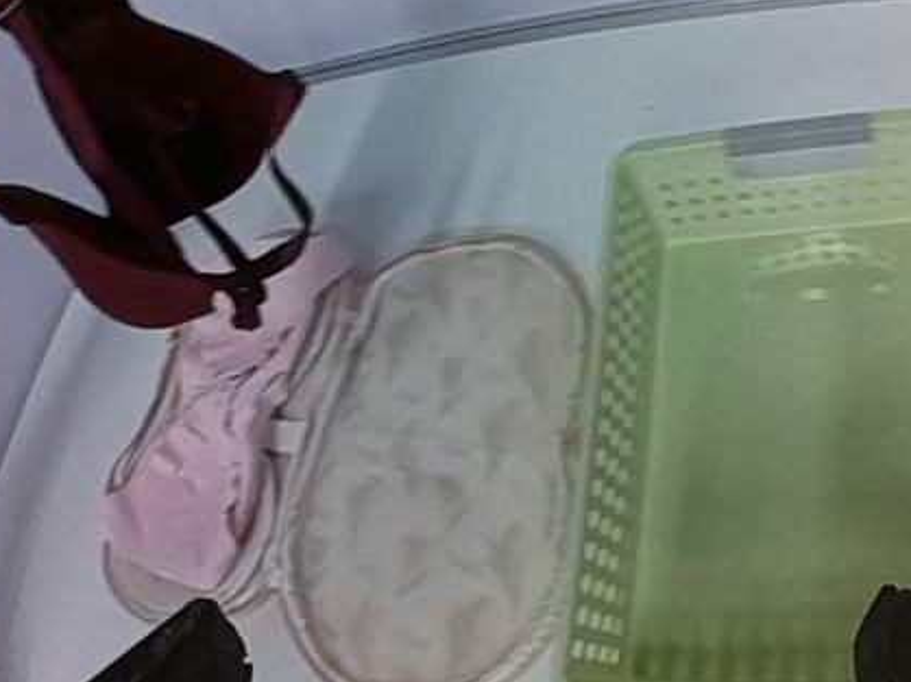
**Question:** Which side edge, right or left, would the basket at (x=820, y=428) leave the frame through if it took the shortest horizontal path out?
**Answer:** right

**Question:** If you push the basket at (x=820, y=428) toward the centre of the photo, on which side of it are you, right or left?
**Answer:** right

